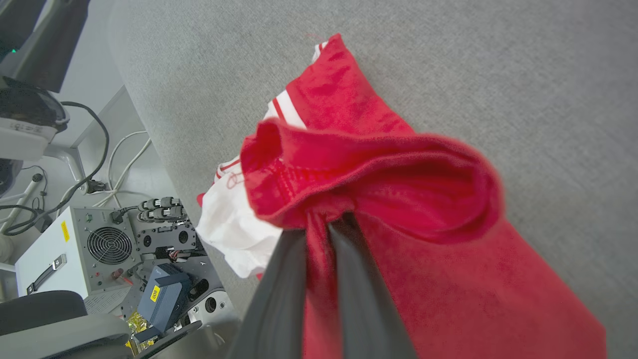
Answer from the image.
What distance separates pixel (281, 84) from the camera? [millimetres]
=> 215 millimetres
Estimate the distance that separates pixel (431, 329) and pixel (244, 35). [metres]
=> 0.291 metres
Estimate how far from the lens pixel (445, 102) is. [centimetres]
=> 16.4 centimetres
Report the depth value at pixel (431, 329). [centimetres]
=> 14.4 centimetres
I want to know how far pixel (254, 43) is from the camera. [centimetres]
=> 23.5 centimetres
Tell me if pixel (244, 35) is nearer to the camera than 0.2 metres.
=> no
